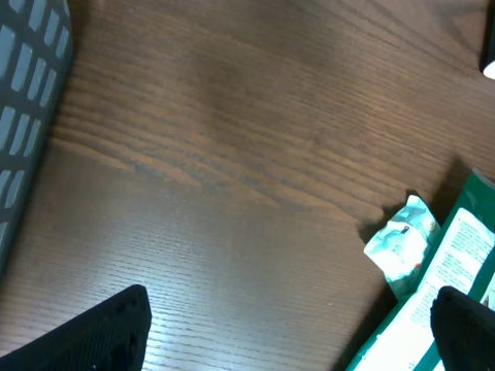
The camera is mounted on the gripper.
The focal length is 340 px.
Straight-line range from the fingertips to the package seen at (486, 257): 30.6 cm.
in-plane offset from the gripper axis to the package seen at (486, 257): Right by 19.6 cm, then down by 13.4 cm.
